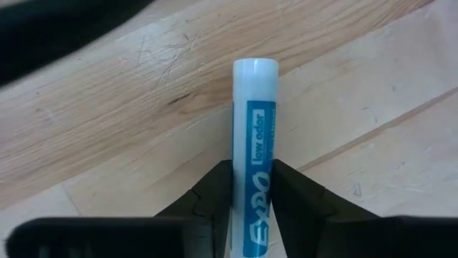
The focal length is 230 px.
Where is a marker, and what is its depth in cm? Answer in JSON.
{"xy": [255, 70], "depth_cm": 8.0}
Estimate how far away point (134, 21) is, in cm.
8.6
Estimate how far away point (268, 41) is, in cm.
9.0
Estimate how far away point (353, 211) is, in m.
0.060
